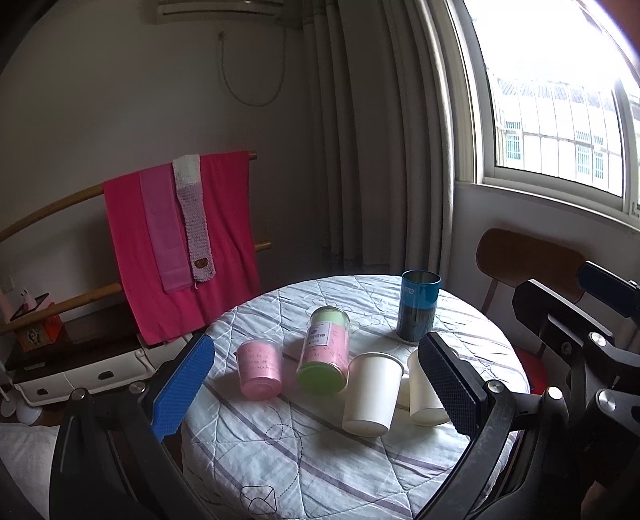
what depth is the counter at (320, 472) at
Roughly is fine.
196 mm
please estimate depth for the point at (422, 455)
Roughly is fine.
195 mm
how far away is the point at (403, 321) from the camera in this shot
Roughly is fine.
407 mm
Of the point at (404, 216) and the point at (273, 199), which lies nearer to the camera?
The point at (404, 216)
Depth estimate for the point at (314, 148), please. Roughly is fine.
1554 mm
